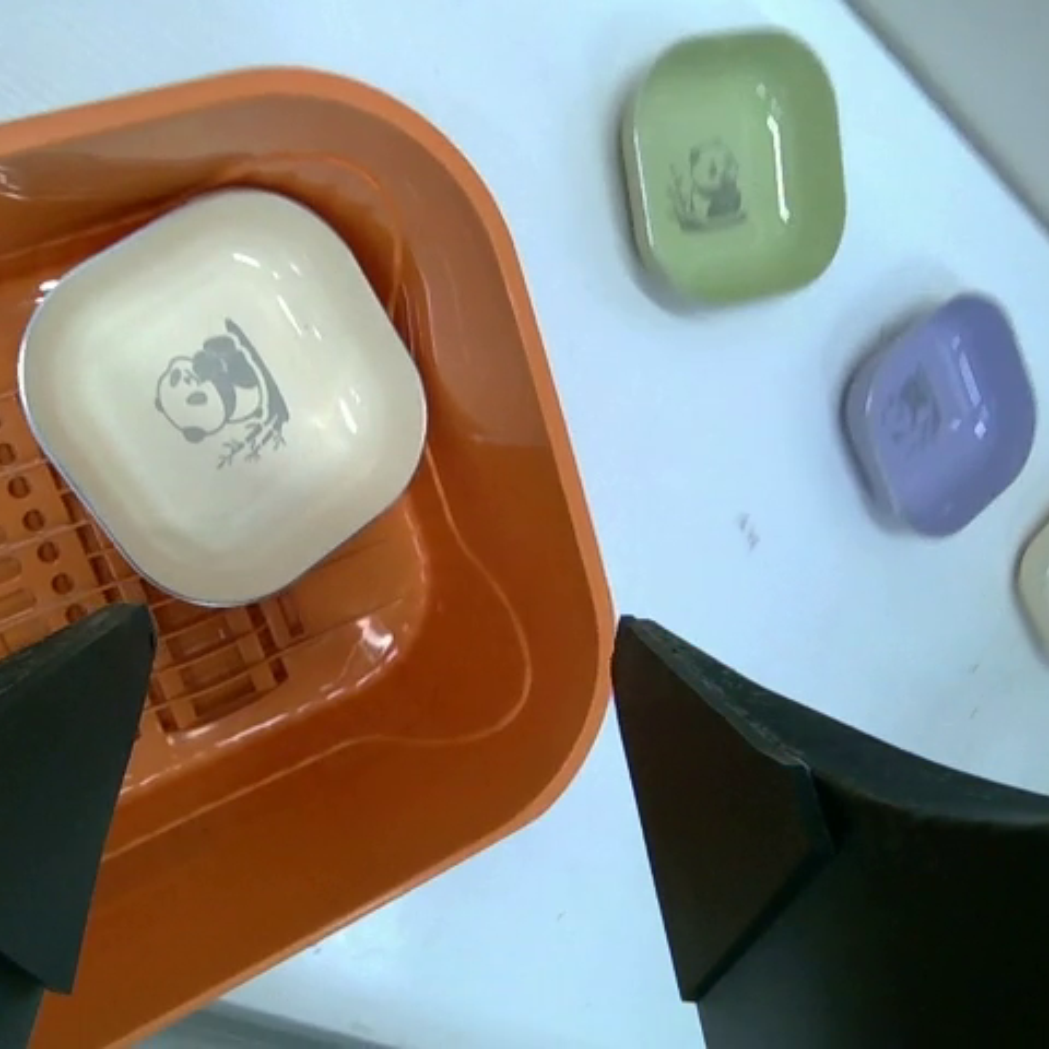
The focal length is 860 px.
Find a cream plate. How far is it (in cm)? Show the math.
Location: (219, 381)
Endpoints: (120, 242), (336, 545)
Apparent span = √((336 − 120)² + (545 − 242)²) = 372 px
Physical span ≈ 14.1 cm
Depth = focal length × physical span ÷ apparent span = 860 × 14.1 ÷ 372 = 32.6 cm
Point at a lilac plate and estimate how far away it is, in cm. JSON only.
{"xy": [938, 405], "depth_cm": 60.0}
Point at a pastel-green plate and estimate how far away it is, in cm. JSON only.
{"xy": [733, 158], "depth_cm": 50.8}
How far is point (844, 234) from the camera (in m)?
0.55
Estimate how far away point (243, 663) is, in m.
0.42
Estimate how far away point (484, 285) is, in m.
0.30
